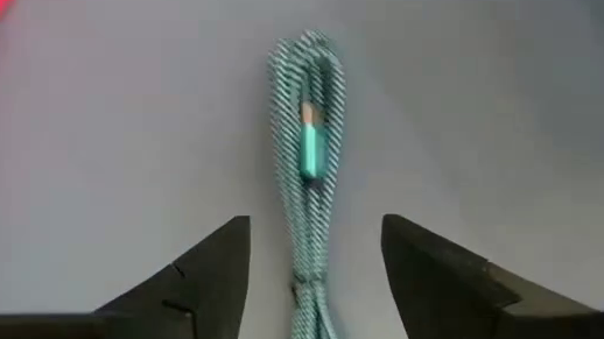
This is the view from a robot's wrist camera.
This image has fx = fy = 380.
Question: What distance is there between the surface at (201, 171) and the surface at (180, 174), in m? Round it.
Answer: Looks like 0.01 m.

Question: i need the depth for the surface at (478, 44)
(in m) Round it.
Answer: Roughly 0.13 m from the viewpoint.

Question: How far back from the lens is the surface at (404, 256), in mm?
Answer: About 92 mm from the camera.

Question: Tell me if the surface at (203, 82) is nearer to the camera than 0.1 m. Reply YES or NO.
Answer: NO.

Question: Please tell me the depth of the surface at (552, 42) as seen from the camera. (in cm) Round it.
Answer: Estimated at 13 cm.

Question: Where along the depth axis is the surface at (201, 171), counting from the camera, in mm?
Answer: That's 155 mm.

